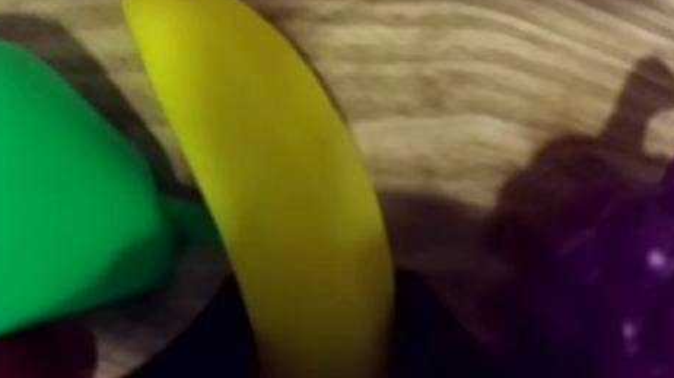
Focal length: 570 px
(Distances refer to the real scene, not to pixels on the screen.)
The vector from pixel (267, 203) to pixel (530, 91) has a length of 0.067 m.
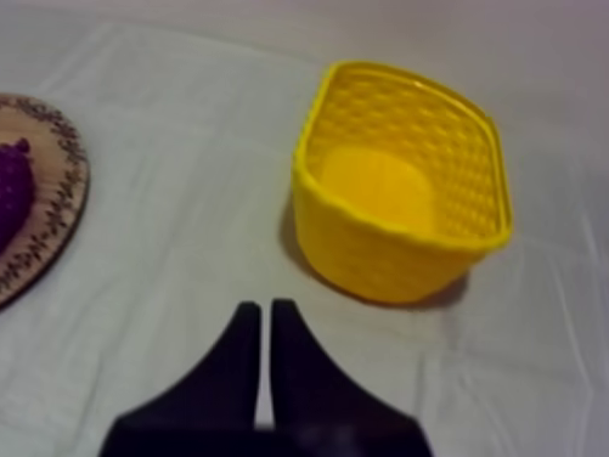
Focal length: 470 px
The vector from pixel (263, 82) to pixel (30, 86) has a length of 0.292 m.
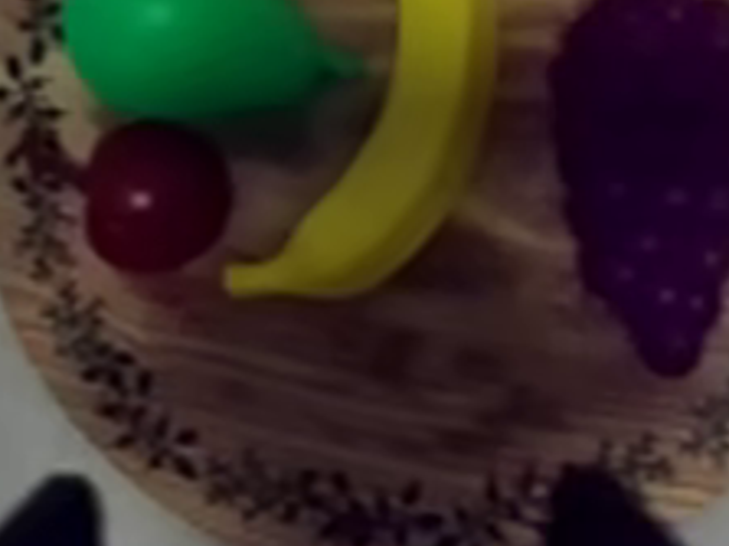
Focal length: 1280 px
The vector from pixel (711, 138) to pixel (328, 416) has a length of 0.146 m.
